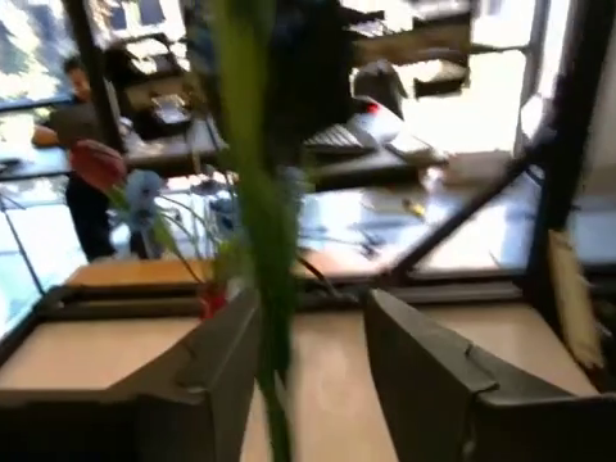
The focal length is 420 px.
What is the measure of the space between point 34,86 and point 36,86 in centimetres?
1.8

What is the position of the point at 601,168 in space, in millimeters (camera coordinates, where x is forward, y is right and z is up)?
(3070, 2063, 439)

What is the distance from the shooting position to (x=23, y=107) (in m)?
2.903

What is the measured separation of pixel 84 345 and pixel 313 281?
334 millimetres

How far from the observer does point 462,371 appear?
6.6 centimetres

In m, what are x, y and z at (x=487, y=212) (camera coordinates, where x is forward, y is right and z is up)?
(0.505, 0.210, 0.022)

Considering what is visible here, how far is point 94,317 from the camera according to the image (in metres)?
0.601

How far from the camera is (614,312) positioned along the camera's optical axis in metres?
0.558

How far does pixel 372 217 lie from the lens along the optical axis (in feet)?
9.011

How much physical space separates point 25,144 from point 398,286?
2416 millimetres

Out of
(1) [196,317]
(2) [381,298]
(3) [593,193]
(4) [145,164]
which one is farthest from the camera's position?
(3) [593,193]

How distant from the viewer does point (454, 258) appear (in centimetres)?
65.3

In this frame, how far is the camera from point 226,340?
0.241 feet

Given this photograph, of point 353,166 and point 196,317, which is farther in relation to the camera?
point 353,166

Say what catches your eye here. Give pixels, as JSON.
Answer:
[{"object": "thin green stem", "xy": [265, 218]}]

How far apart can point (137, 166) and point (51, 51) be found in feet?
8.728

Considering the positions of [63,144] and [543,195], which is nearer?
[543,195]

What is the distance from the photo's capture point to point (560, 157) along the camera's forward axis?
1.552 feet
